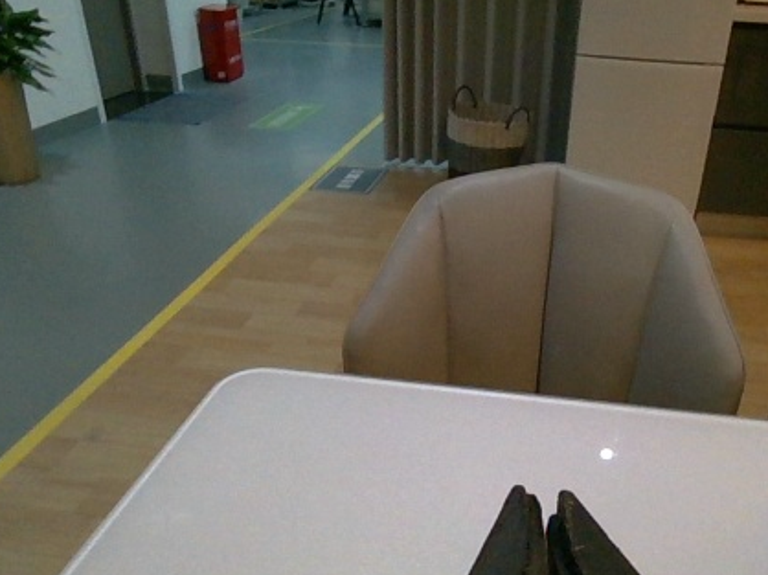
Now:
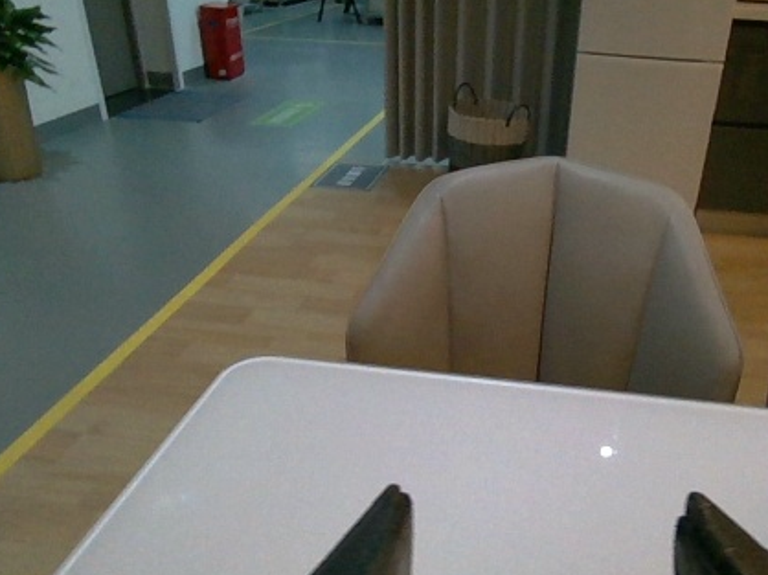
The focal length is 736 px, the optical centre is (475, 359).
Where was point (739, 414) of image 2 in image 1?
[742, 426]
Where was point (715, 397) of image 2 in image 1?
[718, 409]
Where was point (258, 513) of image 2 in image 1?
[253, 530]
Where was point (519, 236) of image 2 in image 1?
[518, 244]
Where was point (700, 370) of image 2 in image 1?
[702, 380]
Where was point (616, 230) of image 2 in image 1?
[616, 238]
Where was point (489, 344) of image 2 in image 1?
[488, 353]
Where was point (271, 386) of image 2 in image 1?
[267, 398]
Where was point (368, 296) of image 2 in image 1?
[366, 305]
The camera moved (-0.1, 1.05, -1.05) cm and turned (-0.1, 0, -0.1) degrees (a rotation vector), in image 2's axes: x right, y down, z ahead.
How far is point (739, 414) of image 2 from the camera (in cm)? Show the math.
In image 1: (742, 426)
Lens distortion: small
Without the rotation = (742, 426) rotated by (0.1, 0, 0.1) degrees = (742, 425)
Shift in y = 425 - 414 = 11 px
Pixels from centre = 425 - 359 = 66 px
Depth = (focal length × move down - pixels from centre × move ahead) / shift = (736 × 1.05 - 66 × (-1.05)) / 11 = (772.8 - (-69.3)) / 11 = 842.1 / 11 = 76.6 cm
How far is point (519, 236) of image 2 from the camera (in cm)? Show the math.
In image 1: (518, 244)
Lens distortion: small
Without the rotation = (518, 244) rotated by (0.1, 0, 0.1) degrees = (518, 243)
Shift in y = 243 - 236 = 7 px, too small to triangulate
Depth ≈ 91.1 cm
